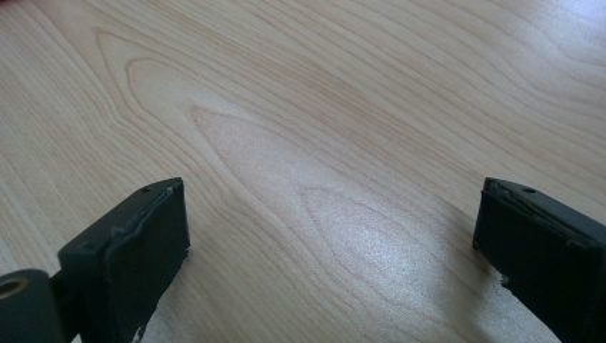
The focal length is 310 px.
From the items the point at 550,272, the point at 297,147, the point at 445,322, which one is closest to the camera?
the point at 550,272

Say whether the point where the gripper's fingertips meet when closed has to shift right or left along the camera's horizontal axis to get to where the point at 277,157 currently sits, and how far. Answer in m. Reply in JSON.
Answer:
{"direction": "left", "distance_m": 0.018}

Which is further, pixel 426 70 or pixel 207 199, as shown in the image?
pixel 426 70

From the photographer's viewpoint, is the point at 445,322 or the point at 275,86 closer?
the point at 445,322

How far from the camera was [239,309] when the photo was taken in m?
0.093

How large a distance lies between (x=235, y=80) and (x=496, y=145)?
4.17 inches

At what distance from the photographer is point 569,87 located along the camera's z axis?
125 mm

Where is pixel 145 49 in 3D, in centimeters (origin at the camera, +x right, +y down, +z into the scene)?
(-7.2, -5.5, 14.0)

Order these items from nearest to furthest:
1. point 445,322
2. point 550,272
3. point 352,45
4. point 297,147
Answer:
point 550,272 < point 445,322 < point 297,147 < point 352,45

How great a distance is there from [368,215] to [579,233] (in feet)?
0.180

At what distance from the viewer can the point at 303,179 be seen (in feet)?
0.363

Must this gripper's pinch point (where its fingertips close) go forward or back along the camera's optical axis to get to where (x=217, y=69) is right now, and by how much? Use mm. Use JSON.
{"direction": "forward", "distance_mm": 21}

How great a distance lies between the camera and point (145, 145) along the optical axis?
0.118 metres

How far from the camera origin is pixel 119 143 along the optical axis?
0.119m

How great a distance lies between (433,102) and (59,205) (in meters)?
0.144

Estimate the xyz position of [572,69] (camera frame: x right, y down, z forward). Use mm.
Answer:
(113, -43, 129)

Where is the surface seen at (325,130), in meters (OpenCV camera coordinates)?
(0.009, -0.015, 0.119)

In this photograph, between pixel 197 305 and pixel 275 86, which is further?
pixel 275 86

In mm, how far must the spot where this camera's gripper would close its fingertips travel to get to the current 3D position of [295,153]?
18

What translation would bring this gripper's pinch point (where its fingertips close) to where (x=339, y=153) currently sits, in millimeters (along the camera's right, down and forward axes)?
(5, -13, 2)

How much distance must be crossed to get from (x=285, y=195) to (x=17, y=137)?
0.109 metres

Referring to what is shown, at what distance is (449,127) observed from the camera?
0.119 metres

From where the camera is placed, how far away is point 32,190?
0.364 ft

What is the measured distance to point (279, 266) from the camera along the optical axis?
9.8 cm

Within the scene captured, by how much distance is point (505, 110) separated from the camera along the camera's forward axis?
121 millimetres

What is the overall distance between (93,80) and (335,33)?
0.354ft

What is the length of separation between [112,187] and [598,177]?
0.172 meters
